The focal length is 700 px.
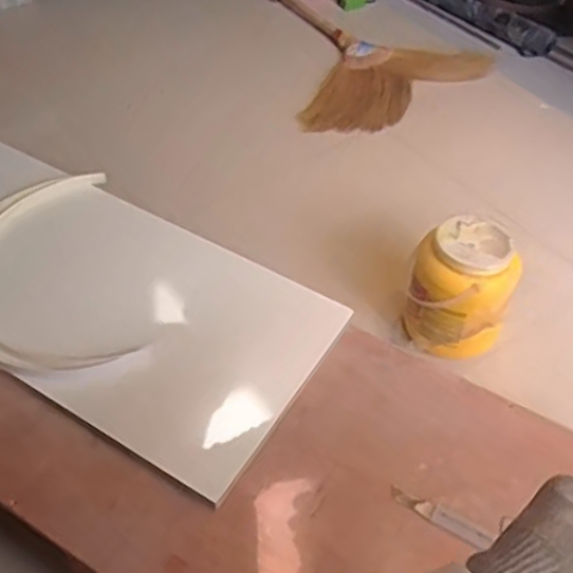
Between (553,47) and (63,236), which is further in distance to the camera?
(553,47)

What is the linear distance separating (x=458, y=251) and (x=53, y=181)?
0.700 m

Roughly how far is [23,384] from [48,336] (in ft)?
1.504

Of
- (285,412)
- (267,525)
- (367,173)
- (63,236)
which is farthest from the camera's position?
(367,173)

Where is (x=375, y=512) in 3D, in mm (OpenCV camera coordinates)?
(110, 279, 878)

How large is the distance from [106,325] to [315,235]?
1.649 ft

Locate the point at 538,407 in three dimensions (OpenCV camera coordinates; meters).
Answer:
(0.425, 0.204, 1.191)

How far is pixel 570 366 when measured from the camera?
3.993ft

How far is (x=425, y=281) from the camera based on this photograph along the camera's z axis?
1078 millimetres

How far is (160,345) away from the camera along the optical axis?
0.982 meters

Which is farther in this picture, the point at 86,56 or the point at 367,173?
the point at 86,56

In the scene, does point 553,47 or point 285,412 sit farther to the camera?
point 553,47

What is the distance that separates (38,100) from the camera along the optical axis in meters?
2.092

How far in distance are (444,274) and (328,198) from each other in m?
0.594

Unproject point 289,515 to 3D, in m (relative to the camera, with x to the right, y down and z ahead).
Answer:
(0.003, 0.282, 0.876)

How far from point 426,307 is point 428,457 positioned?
10.16 inches

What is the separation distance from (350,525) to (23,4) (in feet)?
5.660

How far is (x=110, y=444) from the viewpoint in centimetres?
91.8

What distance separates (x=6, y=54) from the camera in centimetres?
199.0

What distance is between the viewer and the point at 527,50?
5.935ft

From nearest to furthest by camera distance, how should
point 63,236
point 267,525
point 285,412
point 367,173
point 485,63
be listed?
point 267,525
point 285,412
point 63,236
point 367,173
point 485,63

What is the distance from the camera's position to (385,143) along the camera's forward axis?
1.599 m

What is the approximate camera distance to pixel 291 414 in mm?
958
